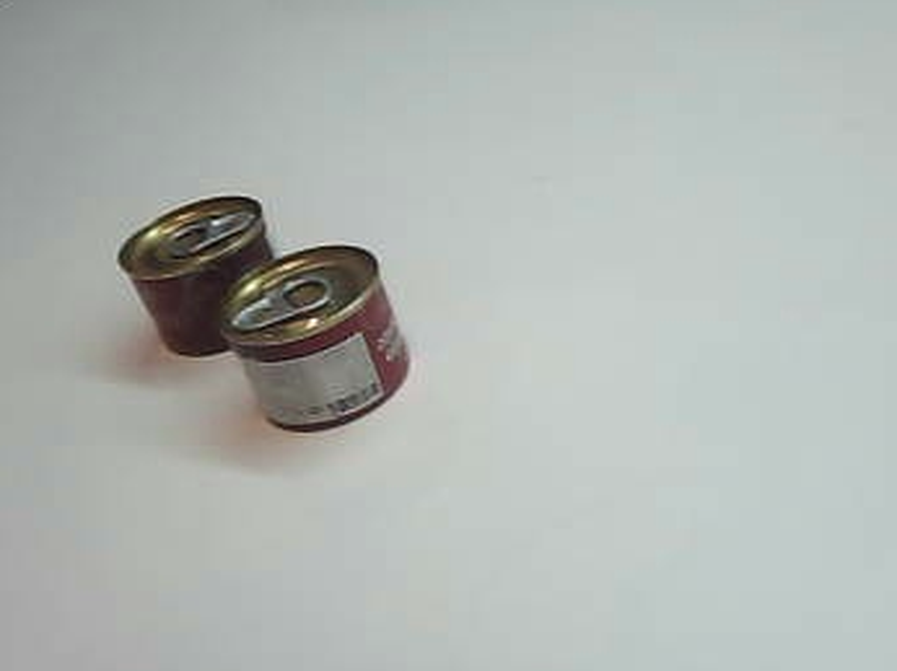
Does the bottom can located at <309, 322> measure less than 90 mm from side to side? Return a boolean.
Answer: True
